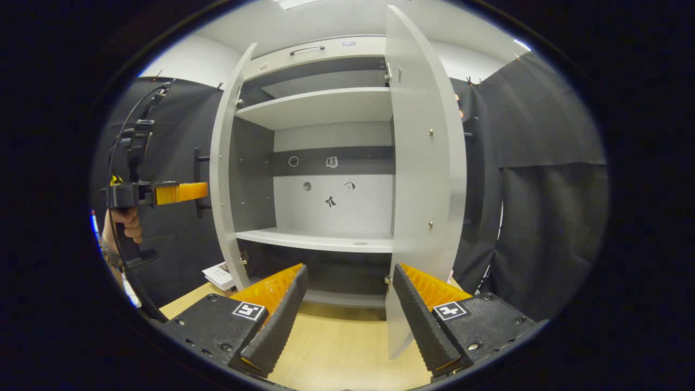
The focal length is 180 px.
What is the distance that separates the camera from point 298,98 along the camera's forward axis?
0.377 m

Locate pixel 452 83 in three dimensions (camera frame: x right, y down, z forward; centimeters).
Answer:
(64.4, -81.5, 69.0)

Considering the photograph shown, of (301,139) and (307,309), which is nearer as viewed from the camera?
(307,309)

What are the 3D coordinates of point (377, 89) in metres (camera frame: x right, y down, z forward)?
(0.071, -0.312, 0.347)

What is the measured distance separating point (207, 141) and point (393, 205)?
3.597 ft

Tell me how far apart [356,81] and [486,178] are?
2.734 ft

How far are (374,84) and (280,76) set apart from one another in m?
0.341

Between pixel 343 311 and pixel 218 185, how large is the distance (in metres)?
0.562

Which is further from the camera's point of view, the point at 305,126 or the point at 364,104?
the point at 305,126

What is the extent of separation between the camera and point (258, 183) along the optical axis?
1.927 ft

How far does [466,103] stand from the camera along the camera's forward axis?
2.255ft

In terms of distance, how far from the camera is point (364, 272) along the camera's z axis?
56.7cm

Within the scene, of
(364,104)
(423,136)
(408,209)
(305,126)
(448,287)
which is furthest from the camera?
(305,126)

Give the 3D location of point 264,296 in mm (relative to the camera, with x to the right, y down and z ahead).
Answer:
(-56, 72, 88)

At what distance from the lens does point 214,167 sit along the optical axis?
1.070 feet

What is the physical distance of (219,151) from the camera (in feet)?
1.078

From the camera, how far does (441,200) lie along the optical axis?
12.8cm

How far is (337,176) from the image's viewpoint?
64.4 cm

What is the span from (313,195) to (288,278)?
1.846ft

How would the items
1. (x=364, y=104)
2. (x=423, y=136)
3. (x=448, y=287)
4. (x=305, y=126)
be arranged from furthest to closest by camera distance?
1. (x=305, y=126)
2. (x=364, y=104)
3. (x=423, y=136)
4. (x=448, y=287)

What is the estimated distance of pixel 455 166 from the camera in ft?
0.357

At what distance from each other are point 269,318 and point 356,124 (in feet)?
2.214

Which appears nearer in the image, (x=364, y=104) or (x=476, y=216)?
(x=364, y=104)
